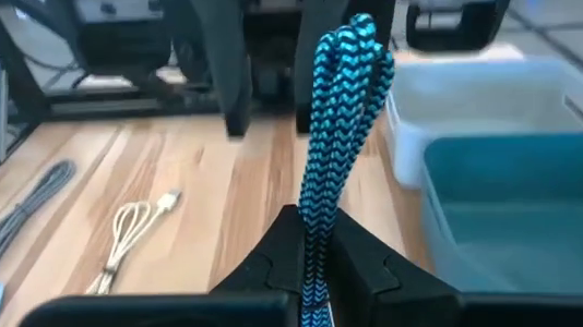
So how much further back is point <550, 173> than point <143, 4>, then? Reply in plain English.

Seen from the camera, point <550, 173> lies further off than point <143, 4> by about 176 mm.

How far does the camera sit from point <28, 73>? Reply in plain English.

Relative to the camera, point <28, 73> sits at a depth of 482 mm.

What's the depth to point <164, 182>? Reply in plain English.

From the lens, point <164, 182> is about 412 mm away.

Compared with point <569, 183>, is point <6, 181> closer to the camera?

No.

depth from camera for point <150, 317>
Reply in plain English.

Relative to the camera, point <150, 317> sits at a depth of 35 mm.

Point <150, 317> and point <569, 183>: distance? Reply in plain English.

The distance separating point <150, 317> and point <569, 183> is roughly 387 mm.

